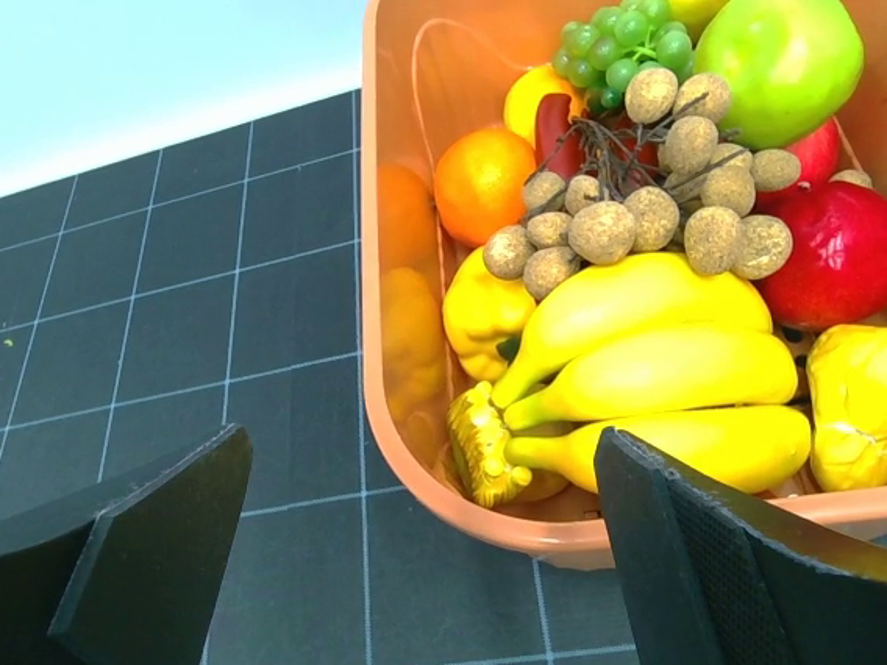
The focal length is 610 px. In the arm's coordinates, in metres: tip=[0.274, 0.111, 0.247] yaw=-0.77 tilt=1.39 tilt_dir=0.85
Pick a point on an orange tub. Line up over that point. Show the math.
Orange tub: at (444, 61)
Going straight down, the gripper lands at: (479, 520)
Gap right in the picture ~ -0.025 m
Gap up in the picture ~ 0.337 m
Picture right, in the arm's axes = (cos(yaw), sin(yaw)) = (cos(-0.77), sin(-0.77)) = (0.718, -0.696)
Picture up, in the arm's axes = (-sin(yaw), cos(yaw)) = (0.696, 0.718)
Move = gap right * picture right + gap up * picture up = -0.025 * (0.718, -0.696) + 0.337 * (0.696, 0.718) = (0.217, 0.259) m
Goal = tip + move = (0.274, 0.111) + (0.217, 0.259) = (0.491, 0.370) m
Distance to move = sqrt(0.217**2 + 0.259**2) = 0.338 m
Lined up to begin with (within 0.02 m)? 0.338 >= 0.02, so no
